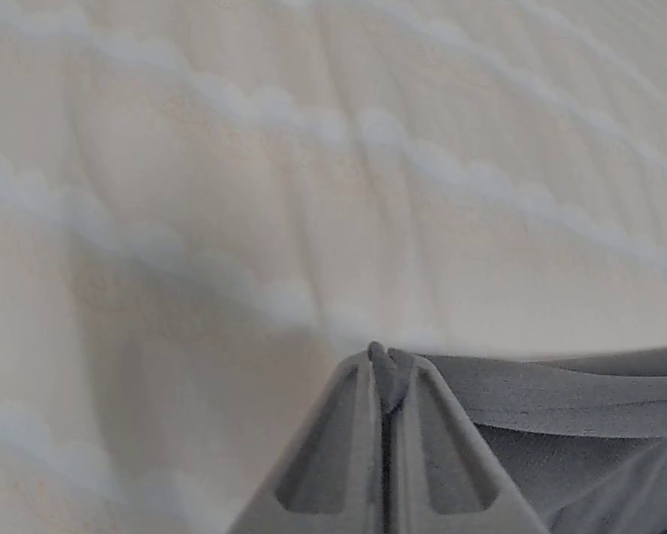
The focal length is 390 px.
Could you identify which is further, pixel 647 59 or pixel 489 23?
pixel 647 59

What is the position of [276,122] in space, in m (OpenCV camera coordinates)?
(-0.027, -0.065, 0.170)

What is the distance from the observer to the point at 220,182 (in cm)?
15.7

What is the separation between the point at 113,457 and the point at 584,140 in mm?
306

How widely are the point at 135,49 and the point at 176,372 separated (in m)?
0.148

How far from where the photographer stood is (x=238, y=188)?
0.158 meters

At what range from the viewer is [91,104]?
148 mm

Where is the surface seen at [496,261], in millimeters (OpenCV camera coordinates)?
(78, 0, 180)

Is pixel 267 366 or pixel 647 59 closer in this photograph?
pixel 267 366

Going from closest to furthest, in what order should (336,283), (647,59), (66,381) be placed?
(66,381) → (336,283) → (647,59)

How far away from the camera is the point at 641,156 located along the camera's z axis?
24.6 cm

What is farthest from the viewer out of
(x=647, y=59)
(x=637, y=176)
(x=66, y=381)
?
(x=647, y=59)

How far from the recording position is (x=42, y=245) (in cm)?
12.9

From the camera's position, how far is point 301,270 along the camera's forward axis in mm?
155

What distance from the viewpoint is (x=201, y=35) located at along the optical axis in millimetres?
175

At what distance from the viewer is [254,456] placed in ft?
0.438

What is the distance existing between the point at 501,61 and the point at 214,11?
192mm

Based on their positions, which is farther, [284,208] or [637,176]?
[637,176]

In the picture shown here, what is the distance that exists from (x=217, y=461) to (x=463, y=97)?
21.5cm

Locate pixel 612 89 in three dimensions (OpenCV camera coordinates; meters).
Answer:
(0.246, -0.144, 0.265)

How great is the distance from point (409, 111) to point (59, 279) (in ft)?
0.577

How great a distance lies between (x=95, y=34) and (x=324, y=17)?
12.6cm

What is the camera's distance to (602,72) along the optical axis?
0.880 feet
